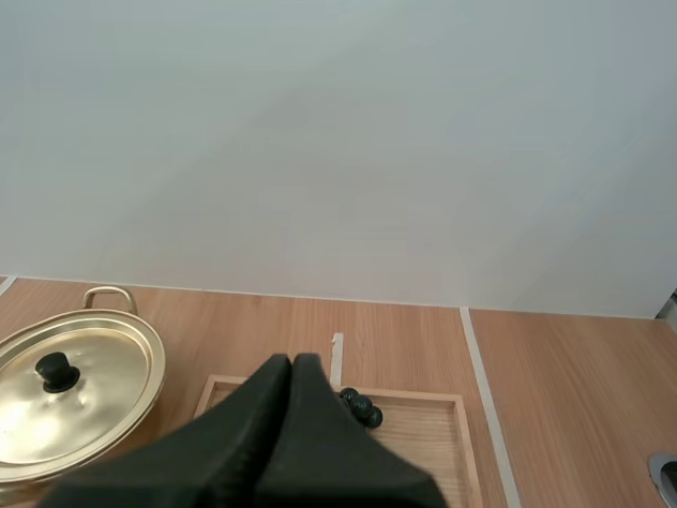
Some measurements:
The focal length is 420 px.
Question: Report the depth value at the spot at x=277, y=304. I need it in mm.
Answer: 547mm

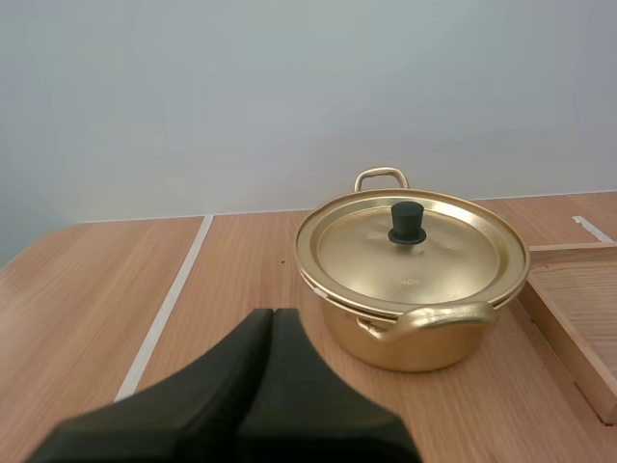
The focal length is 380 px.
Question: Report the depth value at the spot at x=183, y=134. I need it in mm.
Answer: 447mm

